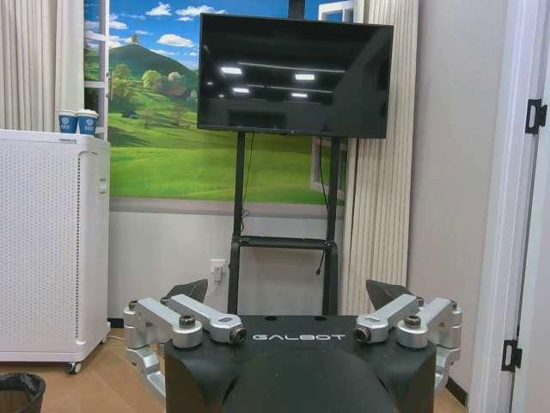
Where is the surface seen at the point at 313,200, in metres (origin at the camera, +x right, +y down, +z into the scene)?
(0.253, -0.051, 1.993)

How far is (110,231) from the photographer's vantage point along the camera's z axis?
1930 mm

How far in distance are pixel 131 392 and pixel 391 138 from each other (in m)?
1.767

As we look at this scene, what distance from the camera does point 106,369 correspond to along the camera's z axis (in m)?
1.549

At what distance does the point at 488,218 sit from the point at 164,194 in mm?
1588

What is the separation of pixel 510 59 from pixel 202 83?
1.287 m

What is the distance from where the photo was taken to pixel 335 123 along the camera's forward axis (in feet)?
5.610

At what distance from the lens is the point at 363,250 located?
1885 millimetres

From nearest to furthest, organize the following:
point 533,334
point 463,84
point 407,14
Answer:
point 533,334
point 463,84
point 407,14

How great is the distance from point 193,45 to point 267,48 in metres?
0.483

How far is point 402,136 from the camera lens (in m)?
1.854

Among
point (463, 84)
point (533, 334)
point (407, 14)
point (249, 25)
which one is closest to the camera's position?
point (533, 334)

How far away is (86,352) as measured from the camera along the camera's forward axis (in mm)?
1528

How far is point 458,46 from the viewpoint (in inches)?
60.79

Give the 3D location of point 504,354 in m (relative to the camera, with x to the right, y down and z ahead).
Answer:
(0.846, 0.525, 1.202)

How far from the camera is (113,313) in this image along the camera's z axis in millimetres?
1973

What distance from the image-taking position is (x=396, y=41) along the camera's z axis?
5.984ft

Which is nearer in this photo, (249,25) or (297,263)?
(249,25)

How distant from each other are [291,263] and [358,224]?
1.515ft

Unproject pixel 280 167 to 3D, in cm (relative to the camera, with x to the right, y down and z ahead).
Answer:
(5.9, -24.6, 196.4)

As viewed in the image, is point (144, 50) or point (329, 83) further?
point (144, 50)

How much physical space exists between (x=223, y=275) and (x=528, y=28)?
175.1 cm
